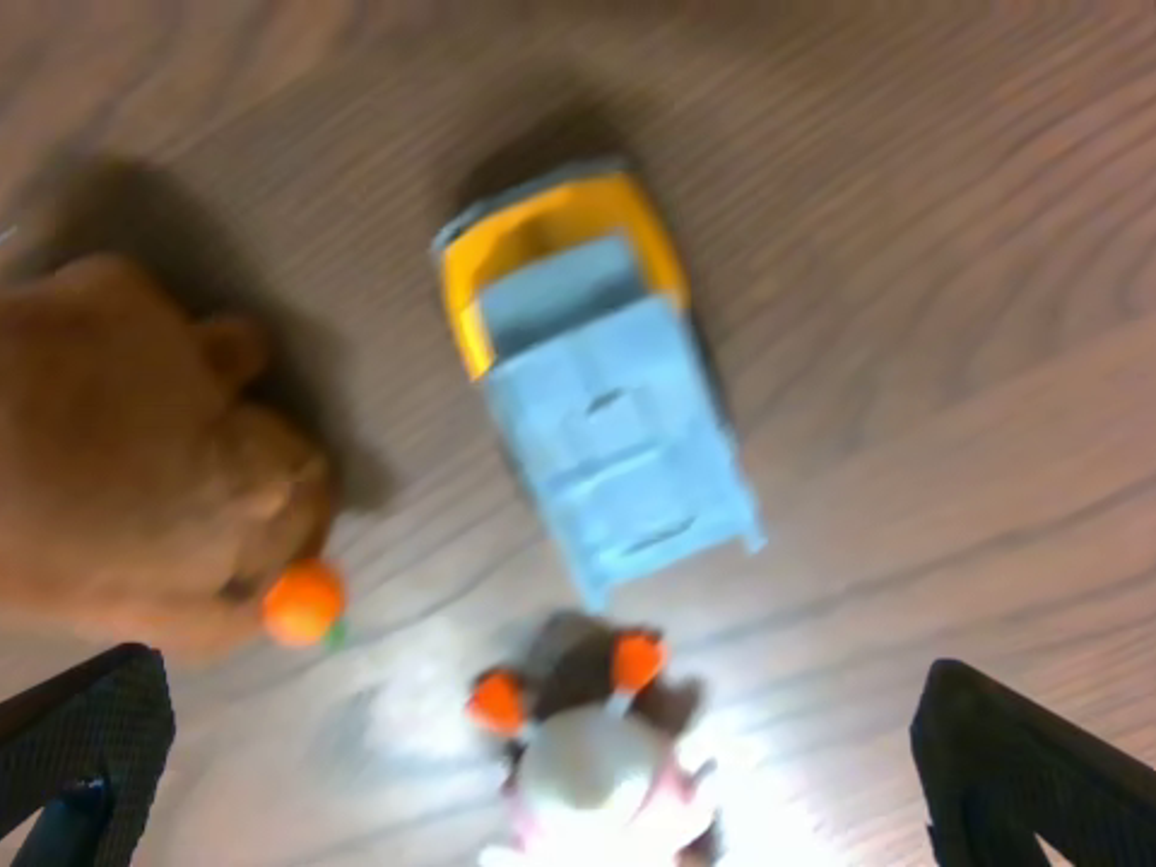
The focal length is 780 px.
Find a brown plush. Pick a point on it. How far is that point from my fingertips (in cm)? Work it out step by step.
Where the fingertips would meet: at (528, 717), depth ≈ 9.5 cm
Brown plush: at (95, 494), depth ≈ 18.4 cm
Ahead = object depth − fingertip depth = 18.4 − 9.5 = 8.9 cm
Right of the fingertips ≈ -10.3 cm
Down from the fingertips ≈ -2.0 cm
Total distance = √(ahead² + right² + down²) = √(8.9² + (-10.3)² + (-2.0)²) = 13.8 cm
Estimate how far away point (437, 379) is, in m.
0.25
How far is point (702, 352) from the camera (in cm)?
23.9
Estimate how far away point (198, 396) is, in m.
0.21
